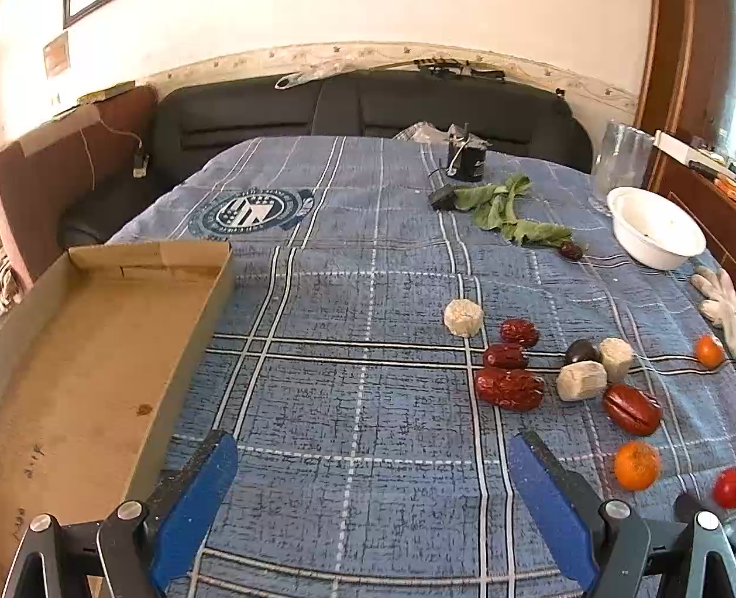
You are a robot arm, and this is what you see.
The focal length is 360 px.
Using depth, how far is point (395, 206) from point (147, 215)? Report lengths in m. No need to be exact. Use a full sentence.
The 3D distance between point (395, 206) and point (147, 215) comes to 0.33 m.
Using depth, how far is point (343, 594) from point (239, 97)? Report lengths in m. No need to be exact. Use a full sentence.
The 3D distance between point (343, 594) and point (239, 97) comes to 1.59 m.
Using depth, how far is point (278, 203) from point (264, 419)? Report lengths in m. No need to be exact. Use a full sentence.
The 3D distance between point (278, 203) and point (264, 419) comes to 0.31 m.
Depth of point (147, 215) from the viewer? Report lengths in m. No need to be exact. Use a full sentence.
From the viewpoint of this photo, point (147, 215) is 0.41 m away.
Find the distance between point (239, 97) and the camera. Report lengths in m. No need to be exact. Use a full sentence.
The distance from the camera to point (239, 97) is 1.26 m.
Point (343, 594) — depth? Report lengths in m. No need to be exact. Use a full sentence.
From where the picture was taken, point (343, 594) is about 0.13 m away.
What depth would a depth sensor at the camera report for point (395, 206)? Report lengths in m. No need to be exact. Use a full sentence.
Point (395, 206) sits 0.43 m from the camera.
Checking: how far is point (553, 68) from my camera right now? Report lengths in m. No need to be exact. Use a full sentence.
The estimated depth of point (553, 68) from the camera is 1.15 m.
